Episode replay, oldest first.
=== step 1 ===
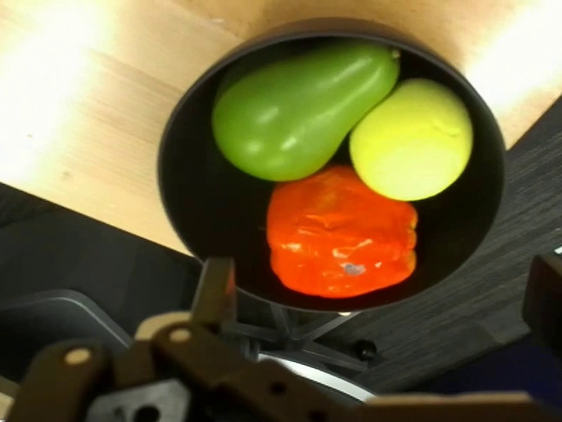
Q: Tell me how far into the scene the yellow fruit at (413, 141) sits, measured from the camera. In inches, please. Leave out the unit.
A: 9.6
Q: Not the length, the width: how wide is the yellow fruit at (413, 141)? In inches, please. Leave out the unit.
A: 2.3
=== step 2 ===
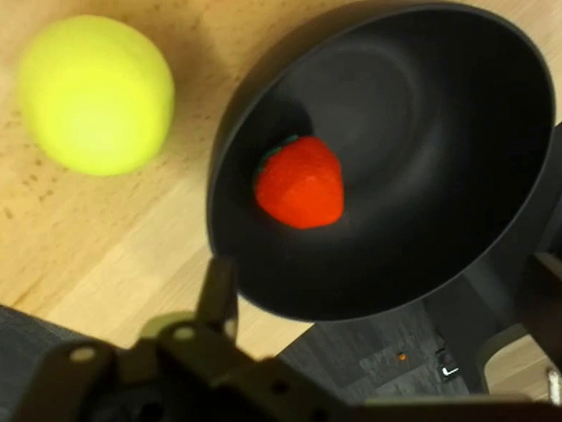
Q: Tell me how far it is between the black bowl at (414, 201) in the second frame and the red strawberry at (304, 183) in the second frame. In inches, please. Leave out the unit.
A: 3.8
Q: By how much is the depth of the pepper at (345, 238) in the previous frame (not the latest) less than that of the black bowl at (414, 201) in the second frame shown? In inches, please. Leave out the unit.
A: 2.1
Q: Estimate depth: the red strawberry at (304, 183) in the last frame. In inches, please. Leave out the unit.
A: 10.0
